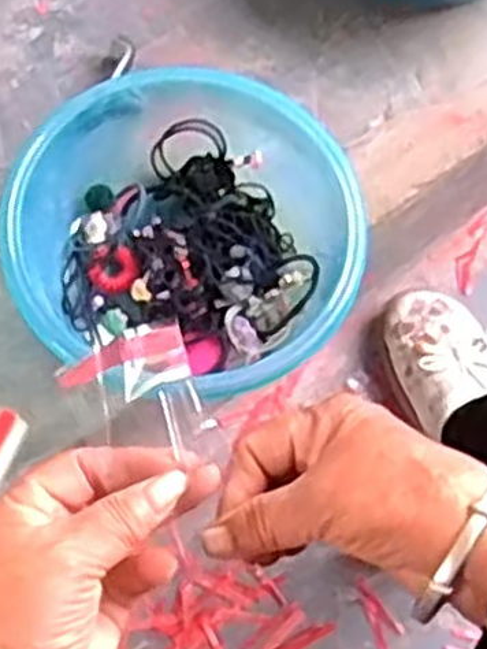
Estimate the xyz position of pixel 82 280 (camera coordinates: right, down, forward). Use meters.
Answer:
(-0.111, -0.030, 0.689)

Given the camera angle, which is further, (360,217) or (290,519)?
(360,217)

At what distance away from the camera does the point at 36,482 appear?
0.390 metres

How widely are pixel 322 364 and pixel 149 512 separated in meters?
0.518

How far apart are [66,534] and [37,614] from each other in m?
0.031

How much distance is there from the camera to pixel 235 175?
28.27 inches

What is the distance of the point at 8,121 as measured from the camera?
740 mm

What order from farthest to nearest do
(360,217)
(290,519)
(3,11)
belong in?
(3,11) → (360,217) → (290,519)

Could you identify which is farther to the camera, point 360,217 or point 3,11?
point 3,11

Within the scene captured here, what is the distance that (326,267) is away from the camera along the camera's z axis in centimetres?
68.0

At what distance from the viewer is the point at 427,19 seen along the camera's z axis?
81.6cm

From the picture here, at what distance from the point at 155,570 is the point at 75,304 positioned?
12.92 inches

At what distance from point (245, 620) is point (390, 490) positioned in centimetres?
46.3

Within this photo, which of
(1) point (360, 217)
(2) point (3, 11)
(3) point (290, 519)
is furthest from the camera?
(2) point (3, 11)

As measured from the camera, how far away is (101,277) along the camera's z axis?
0.689m

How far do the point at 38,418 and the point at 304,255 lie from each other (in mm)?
207

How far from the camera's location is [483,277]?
0.947m

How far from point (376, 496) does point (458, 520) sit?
30 millimetres

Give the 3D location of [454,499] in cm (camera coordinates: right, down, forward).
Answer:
(7.6, 6.3, 36.4)

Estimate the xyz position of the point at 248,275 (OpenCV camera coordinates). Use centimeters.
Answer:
(0.3, -3.2, 67.4)

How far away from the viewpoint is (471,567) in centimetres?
36.3

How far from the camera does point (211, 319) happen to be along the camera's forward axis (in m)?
0.668
